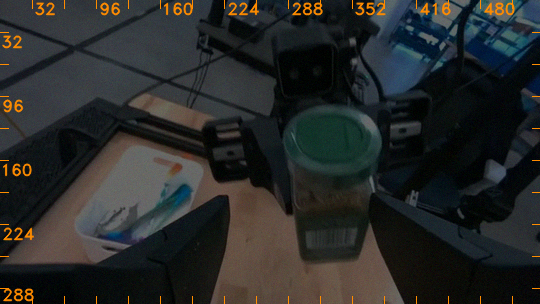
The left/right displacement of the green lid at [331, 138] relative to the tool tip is 0.7 inches to the right.
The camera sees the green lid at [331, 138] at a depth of 5.0 inches.
